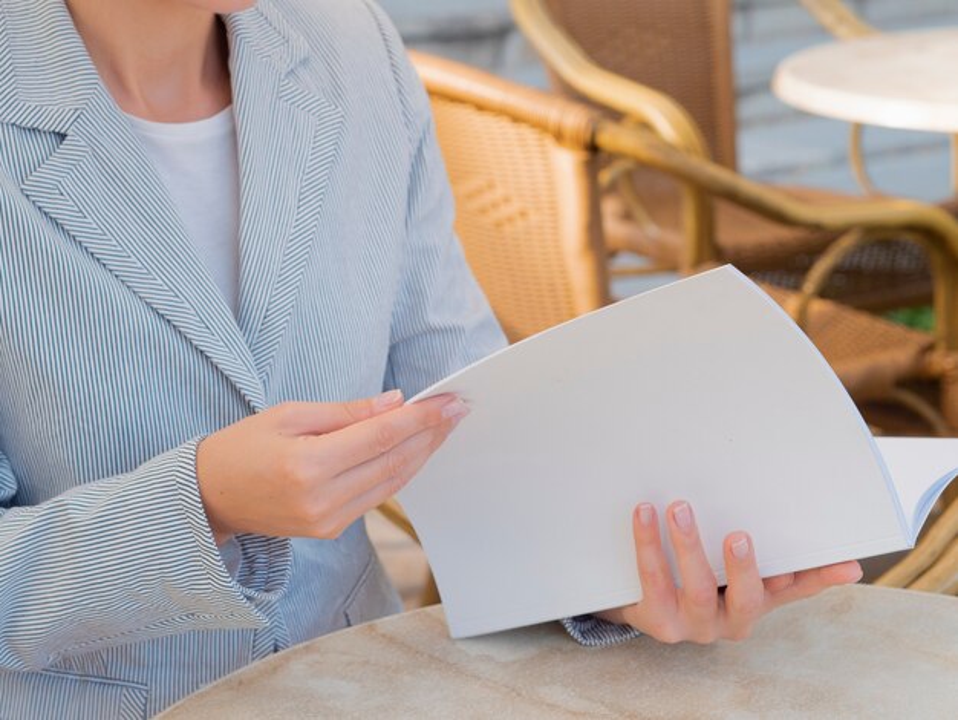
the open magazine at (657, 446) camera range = 147 centimetres.
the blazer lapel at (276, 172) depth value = 173 centimetres.
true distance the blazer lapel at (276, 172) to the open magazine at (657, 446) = 41 centimetres.
